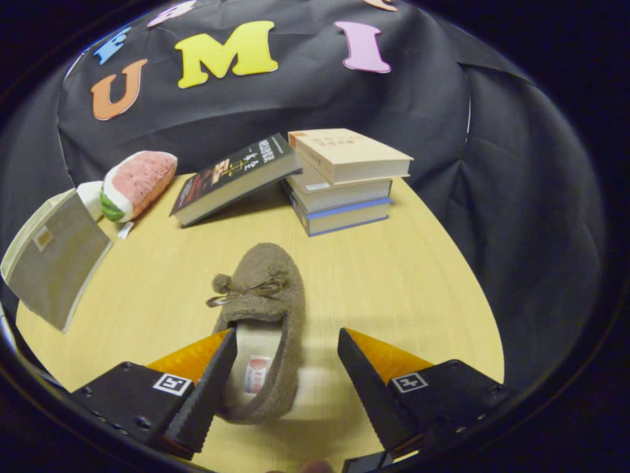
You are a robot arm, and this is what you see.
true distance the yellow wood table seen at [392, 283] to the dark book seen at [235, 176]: 32.6 cm
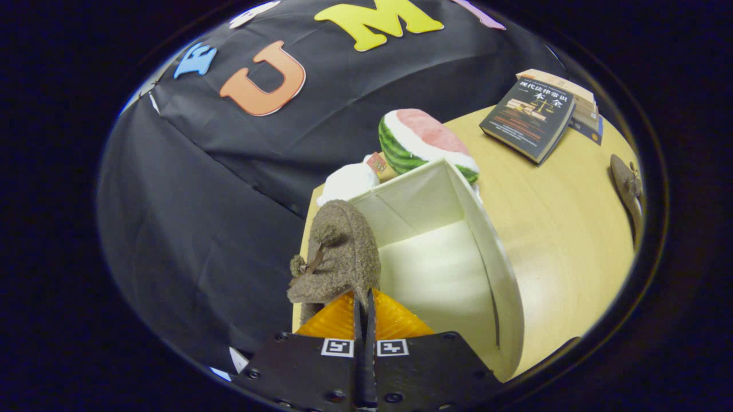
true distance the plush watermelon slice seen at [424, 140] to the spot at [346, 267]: 26.7 cm
